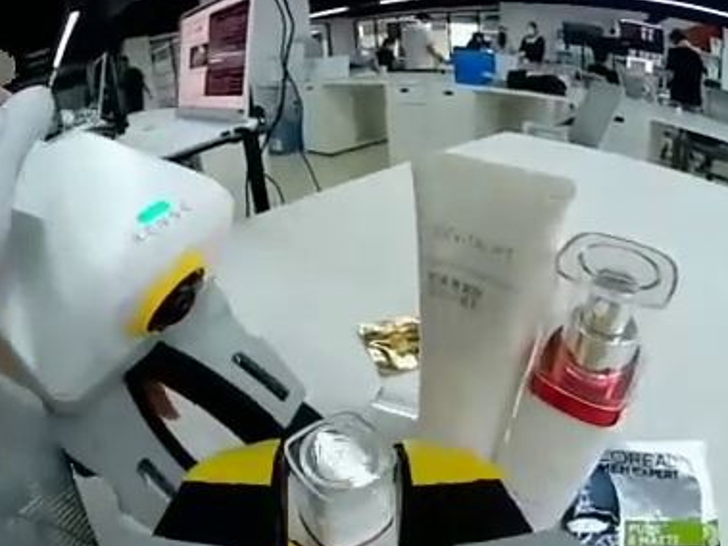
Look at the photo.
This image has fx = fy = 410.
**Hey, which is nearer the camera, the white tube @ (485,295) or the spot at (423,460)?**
The spot at (423,460)

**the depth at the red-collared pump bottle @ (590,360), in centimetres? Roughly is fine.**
11 centimetres

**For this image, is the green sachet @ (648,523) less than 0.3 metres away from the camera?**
Yep

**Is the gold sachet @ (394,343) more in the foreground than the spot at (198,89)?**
Yep

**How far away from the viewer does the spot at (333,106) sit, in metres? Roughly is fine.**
3.42 metres

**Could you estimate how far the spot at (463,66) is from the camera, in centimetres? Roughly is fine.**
248 centimetres

